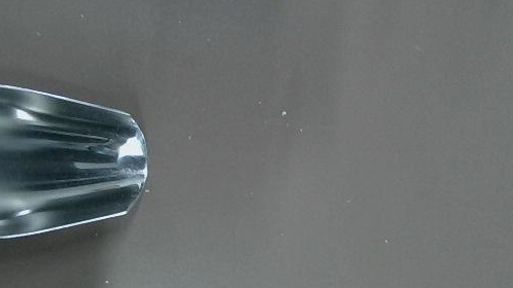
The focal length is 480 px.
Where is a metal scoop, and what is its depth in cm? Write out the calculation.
Pixel: (3, 162)
Edges: (2, 85), (2, 238)
Span in the image = 238 - 85 = 153 px
True span ≈ 9.8 cm
Depth = focal length · true span / span in the image = 480 · 9.8 / 153 = 30.7 cm
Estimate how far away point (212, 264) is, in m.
0.35
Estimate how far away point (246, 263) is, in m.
0.35
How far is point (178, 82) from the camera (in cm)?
34.5
